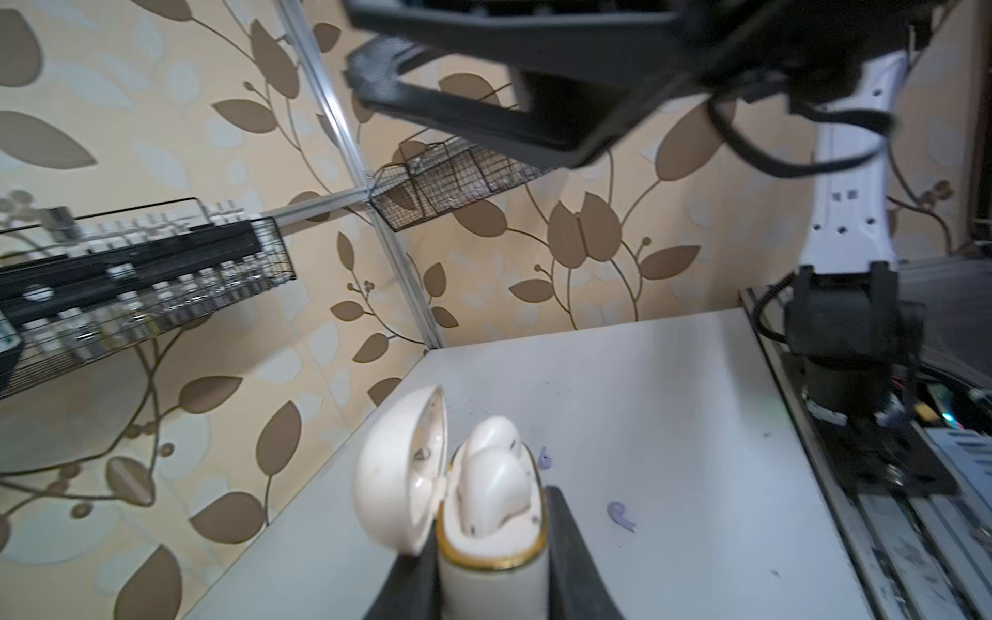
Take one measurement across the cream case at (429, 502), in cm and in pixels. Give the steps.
Real span ≈ 4.0 cm
Opposite edges: (354, 502), (544, 502)
Apparent span = 544 - 354 = 190 px
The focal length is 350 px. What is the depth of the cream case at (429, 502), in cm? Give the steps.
Distance from the camera = focal length × real span / apparent span = 350 × 4.0 / 190 = 7.4 cm
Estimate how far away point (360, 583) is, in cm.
40.0
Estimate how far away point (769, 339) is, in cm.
49.4
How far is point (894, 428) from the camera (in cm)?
31.9
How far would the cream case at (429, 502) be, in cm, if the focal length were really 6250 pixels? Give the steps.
Distance from the camera = focal length × real span / apparent span = 6250 × 4.0 / 190 = 131.6 cm
